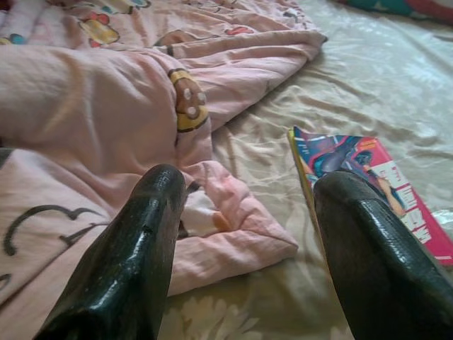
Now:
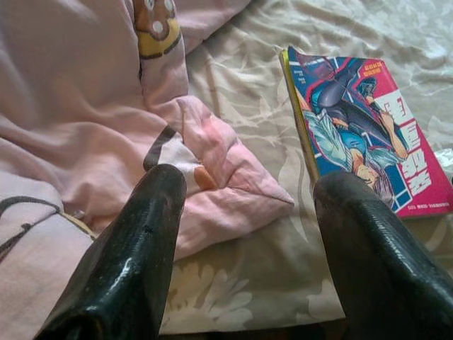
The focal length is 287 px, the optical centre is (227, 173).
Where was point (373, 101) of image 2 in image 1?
[370, 169]
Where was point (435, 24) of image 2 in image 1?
[424, 112]
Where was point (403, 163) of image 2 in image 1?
[401, 219]
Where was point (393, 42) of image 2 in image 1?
[385, 125]
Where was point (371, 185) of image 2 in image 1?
hidden
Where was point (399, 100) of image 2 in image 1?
[394, 168]
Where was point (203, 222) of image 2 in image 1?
[218, 255]
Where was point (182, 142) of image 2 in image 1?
[205, 193]
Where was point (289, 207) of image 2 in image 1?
[294, 249]
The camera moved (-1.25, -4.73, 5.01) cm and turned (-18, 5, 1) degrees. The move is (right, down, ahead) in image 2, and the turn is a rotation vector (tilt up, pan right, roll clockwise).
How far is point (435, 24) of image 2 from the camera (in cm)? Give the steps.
Match in image 1: (424, 112)
Lens distortion: small
Without the rotation = (424, 112) rotated by (18, -5, -1) degrees = (409, 11)
Shift in x = 409 - 435 = -26 px
Pixels from centre = 409 - 227 = 182 px
Depth = (focal length * move right - pixels from centre * move ahead) / shift = (287 * (-1.25) - 182 * 5.01) / (-26) = (-358.75 - 911.82) / (-26) = -1270.57 / (-26) = 48.9 cm
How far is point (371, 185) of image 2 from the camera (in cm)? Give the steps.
Match in image 1: hidden, so can't triangulate
Estimated depth ≈ 28.6 cm
